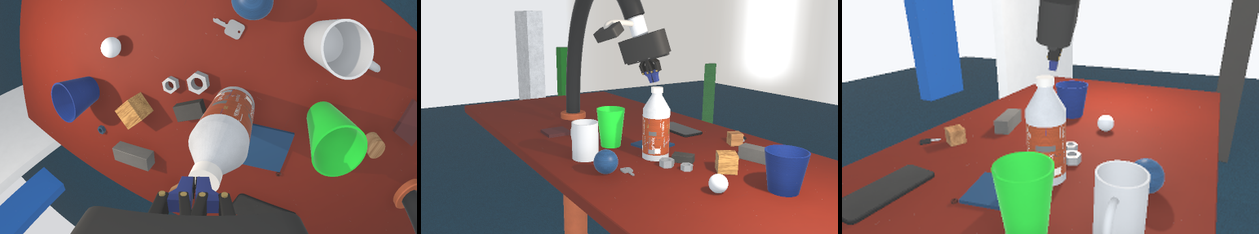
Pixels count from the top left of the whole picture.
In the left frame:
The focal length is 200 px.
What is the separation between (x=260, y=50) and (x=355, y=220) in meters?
0.50

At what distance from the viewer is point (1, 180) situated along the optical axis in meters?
0.57

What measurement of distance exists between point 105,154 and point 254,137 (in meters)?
0.40

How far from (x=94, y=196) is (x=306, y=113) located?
2.65 metres

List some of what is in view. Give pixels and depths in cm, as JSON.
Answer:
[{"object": "tile", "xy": [268, 147], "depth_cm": 34.3}, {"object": "mug", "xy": [341, 48], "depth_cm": 23.9}, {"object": "cup", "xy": [337, 144], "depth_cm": 25.9}, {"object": "block", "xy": [190, 110], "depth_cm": 33.6}, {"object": "key", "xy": [231, 28], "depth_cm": 27.6}, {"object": "bottle", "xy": [222, 135], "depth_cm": 19.8}]

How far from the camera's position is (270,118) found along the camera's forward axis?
1.066 ft

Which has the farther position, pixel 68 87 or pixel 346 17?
pixel 68 87

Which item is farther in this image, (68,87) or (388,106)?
(68,87)

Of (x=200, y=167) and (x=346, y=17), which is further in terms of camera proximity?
(x=346, y=17)

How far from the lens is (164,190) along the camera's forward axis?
48.4 cm

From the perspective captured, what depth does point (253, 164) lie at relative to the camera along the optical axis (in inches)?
14.44

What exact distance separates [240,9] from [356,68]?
160 millimetres

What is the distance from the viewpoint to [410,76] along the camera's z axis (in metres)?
0.21

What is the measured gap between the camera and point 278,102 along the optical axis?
310mm

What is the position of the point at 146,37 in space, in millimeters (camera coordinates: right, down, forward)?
(-109, -140, 320)

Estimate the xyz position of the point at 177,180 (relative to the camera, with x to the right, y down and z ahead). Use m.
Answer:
(-0.076, 0.154, 0.454)

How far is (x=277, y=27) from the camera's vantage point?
25.9cm

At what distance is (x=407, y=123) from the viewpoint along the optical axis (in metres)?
0.24
